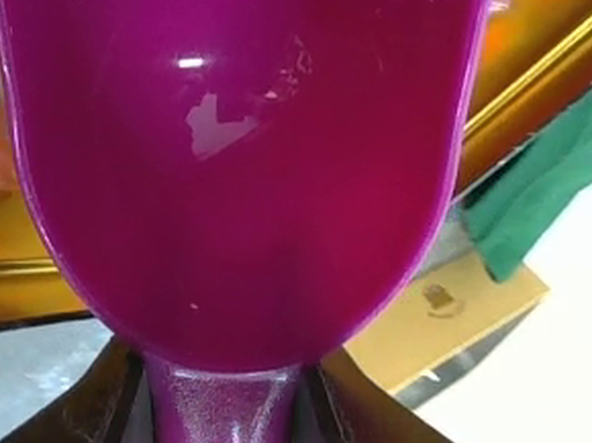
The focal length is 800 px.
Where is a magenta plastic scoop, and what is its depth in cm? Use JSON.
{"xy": [237, 39], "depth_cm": 10.1}
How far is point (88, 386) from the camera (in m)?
0.104
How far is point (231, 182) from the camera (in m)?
0.108
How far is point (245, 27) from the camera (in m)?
0.101
